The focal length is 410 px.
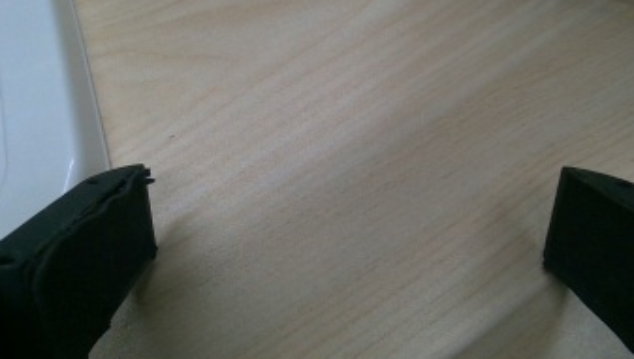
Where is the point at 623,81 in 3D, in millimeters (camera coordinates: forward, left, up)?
(119, -90, 29)

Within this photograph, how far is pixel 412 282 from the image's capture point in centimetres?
9.7

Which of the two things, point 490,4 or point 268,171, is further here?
point 490,4

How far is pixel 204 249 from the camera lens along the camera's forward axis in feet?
0.33

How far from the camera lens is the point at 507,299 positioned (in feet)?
0.31

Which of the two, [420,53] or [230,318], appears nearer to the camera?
[230,318]

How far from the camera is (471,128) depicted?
0.11 meters

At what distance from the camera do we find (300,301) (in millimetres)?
95

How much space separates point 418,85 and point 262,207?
0.06 metres

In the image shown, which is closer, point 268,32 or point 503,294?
point 503,294

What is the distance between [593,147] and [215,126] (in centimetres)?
10.4

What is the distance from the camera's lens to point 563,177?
8.0 centimetres

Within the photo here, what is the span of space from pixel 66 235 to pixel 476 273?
0.09 meters

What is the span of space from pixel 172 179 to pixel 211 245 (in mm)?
21

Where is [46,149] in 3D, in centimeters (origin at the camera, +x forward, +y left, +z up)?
(11.0, 7.4, 0.8)

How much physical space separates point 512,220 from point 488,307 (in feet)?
0.07

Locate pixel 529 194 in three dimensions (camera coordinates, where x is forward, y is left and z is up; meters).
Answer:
(0.106, -0.055, -0.004)

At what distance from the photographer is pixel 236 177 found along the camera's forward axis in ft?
0.35

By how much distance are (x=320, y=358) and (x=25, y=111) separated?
0.10m

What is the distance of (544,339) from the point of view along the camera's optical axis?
3.63 inches

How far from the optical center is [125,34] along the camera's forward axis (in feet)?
0.41
